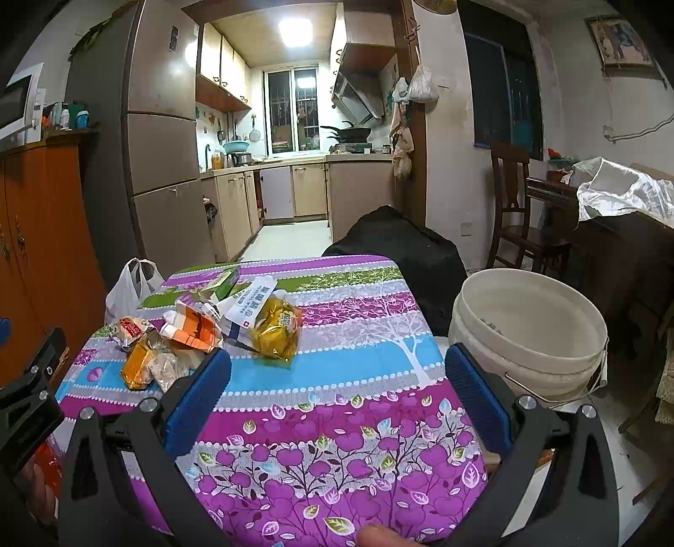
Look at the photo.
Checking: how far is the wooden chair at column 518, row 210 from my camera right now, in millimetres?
1330 millimetres.
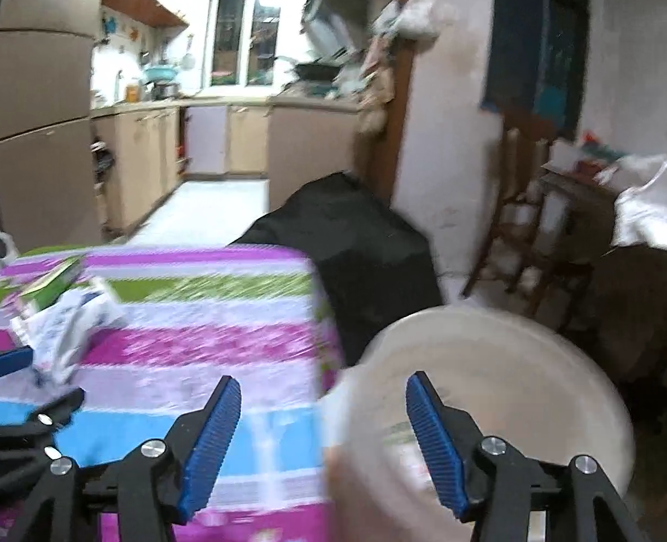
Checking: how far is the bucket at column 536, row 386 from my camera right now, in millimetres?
299 millimetres.
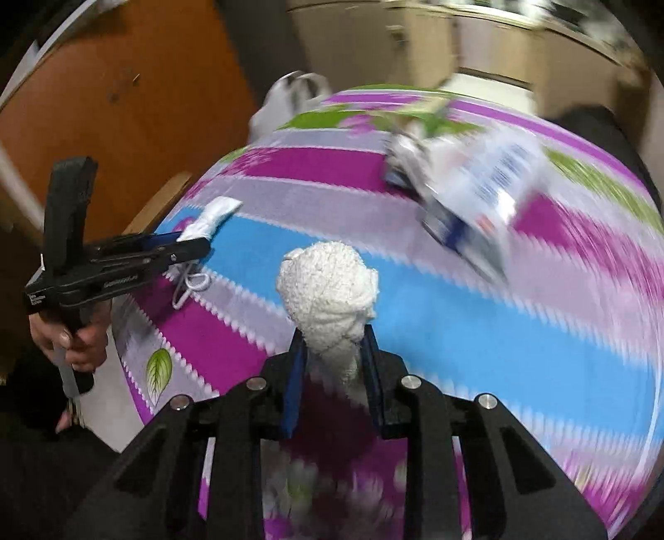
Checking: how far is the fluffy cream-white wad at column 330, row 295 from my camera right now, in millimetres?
97 millimetres.
